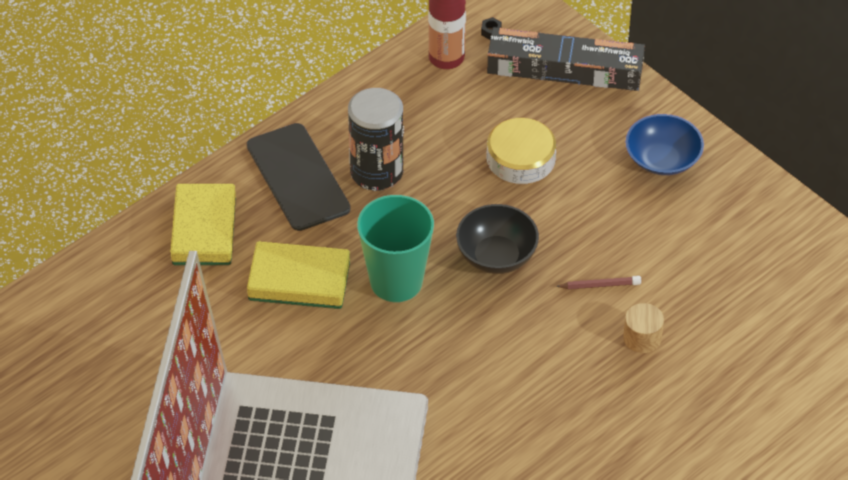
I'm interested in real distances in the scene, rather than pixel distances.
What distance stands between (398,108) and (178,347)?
488 mm

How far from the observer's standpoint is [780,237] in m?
3.039

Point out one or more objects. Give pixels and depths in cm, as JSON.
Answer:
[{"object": "cup", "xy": [395, 245], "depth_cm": 299.2}, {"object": "can", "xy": [376, 139], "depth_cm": 300.7}]

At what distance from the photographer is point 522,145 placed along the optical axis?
3086 millimetres

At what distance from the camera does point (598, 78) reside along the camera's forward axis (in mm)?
3184

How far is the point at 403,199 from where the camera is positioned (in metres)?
2.940

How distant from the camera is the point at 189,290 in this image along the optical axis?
2.708 meters

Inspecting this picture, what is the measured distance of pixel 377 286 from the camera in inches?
116.54

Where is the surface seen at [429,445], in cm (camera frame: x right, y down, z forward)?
(0.6, 23.2, 284.5)

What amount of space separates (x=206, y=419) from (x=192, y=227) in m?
0.301

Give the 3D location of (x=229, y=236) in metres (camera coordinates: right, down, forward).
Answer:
(-0.232, -0.004, 3.007)

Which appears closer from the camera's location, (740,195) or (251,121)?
(740,195)

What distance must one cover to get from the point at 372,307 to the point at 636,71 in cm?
47.9

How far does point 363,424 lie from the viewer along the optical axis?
9.347ft

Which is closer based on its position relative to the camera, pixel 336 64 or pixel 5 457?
pixel 5 457

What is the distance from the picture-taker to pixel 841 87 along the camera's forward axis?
3376mm

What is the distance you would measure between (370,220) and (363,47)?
61.26 inches

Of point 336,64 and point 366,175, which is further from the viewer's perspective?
point 336,64
